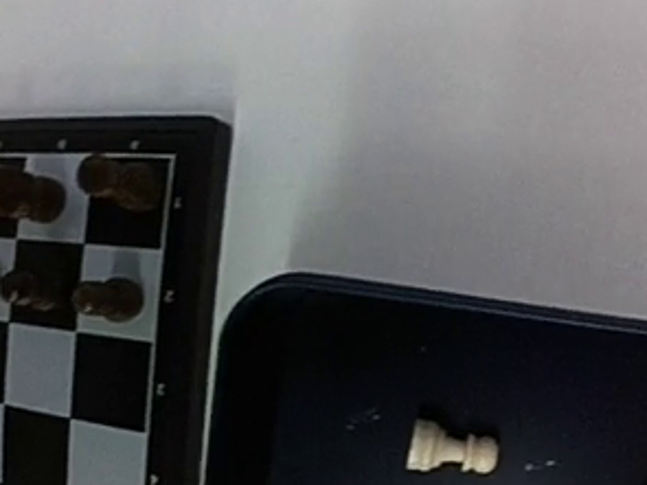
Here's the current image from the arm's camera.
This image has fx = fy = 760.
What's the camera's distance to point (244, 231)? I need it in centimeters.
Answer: 26.2 centimeters
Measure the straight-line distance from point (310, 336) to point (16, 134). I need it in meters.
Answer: 0.139 meters
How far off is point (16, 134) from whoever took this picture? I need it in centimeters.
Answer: 27.6 centimeters
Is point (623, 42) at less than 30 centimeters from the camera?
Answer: yep
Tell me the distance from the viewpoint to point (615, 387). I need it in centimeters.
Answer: 22.1 centimeters
